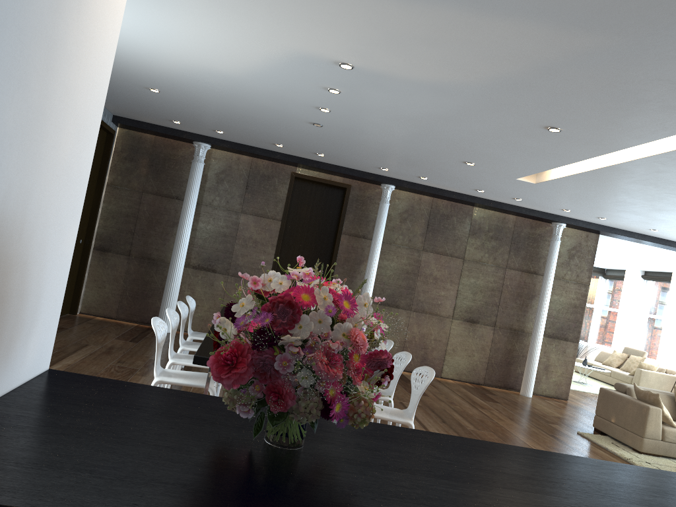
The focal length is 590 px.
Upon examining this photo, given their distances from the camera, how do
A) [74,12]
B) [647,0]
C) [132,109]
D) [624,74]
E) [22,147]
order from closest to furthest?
1. [22,147]
2. [74,12]
3. [647,0]
4. [624,74]
5. [132,109]

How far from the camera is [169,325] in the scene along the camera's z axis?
345 inches

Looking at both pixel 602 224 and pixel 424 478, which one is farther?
pixel 602 224

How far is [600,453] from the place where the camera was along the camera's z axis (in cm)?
654

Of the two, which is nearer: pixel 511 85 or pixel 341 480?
pixel 341 480

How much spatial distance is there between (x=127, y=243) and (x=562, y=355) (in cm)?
737

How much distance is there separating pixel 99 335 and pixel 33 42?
22.2 feet

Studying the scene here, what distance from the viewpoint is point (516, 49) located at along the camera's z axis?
141 inches

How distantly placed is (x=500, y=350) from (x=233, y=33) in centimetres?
728

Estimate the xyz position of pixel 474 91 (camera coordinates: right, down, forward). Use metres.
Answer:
(1.05, -1.24, 4.49)

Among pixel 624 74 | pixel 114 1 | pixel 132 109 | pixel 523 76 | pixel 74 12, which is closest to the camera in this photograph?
pixel 74 12

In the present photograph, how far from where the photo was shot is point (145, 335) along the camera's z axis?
324 inches

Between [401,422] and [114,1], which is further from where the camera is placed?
[401,422]

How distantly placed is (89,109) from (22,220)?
1.67 ft

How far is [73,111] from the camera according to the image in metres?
1.73

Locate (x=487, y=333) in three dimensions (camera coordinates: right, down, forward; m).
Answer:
(2.50, 1.33, 9.78)

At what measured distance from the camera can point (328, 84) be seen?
16.5 feet

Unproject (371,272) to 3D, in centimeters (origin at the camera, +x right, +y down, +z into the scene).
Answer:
(52, 30, 920)

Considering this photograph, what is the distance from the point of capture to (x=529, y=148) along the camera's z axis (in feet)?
19.0

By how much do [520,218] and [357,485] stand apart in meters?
8.97

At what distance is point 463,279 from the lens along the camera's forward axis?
9.72 meters

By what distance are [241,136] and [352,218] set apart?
2290 mm

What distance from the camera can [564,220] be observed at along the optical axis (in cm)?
950
